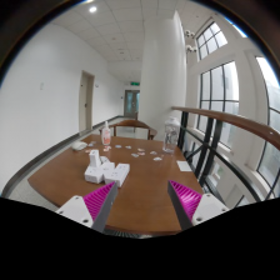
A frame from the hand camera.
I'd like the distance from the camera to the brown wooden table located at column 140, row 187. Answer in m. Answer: 0.342
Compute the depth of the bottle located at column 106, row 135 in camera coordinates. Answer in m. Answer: 0.653
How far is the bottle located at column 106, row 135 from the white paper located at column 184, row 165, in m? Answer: 0.475
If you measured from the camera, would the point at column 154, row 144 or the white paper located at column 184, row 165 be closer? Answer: white paper located at column 184, row 165
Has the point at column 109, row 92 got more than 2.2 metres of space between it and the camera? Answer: yes
